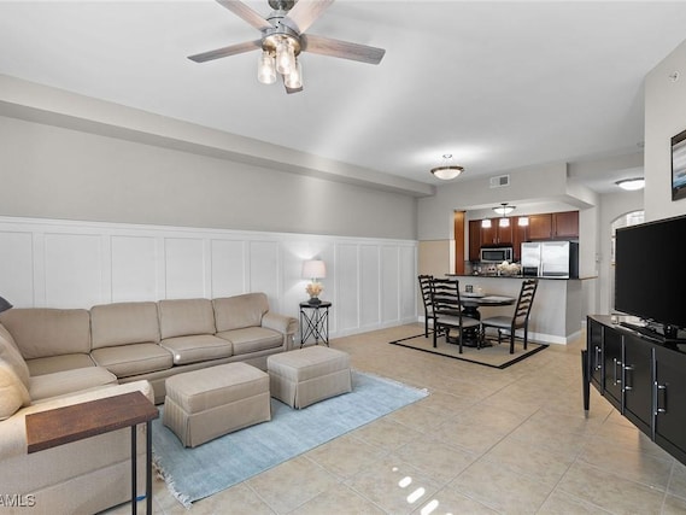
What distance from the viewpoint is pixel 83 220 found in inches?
143

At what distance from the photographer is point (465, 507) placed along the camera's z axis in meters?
1.93

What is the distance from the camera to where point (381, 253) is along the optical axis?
268 inches

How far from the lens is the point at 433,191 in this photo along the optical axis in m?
7.27

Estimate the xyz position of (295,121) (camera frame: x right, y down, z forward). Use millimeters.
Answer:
(-515, -1484, 3888)

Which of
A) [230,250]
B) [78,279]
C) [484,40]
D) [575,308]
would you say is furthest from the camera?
[575,308]

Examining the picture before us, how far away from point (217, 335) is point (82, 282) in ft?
4.73

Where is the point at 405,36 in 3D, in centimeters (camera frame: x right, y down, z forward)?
(42, -149, 242)

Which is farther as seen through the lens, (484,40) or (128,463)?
(484,40)

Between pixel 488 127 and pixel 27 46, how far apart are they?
422cm

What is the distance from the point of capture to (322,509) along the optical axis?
1.90 meters

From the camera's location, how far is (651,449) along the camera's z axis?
2.54m

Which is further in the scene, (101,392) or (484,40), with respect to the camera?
(484,40)

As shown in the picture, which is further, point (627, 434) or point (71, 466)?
point (627, 434)

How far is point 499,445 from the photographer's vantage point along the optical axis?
257 cm

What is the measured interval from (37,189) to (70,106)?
871 mm

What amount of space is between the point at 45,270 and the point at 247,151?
2448 millimetres

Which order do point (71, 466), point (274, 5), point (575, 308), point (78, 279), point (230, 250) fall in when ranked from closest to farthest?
point (71, 466) → point (274, 5) → point (78, 279) → point (230, 250) → point (575, 308)

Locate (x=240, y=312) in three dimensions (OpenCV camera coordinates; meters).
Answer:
(-1.26, 0.68, 4.37)

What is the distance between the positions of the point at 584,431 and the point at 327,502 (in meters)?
2.13

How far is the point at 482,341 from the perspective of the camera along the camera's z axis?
5.37 metres

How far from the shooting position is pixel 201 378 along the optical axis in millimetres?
2797

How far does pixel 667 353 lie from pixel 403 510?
156 centimetres
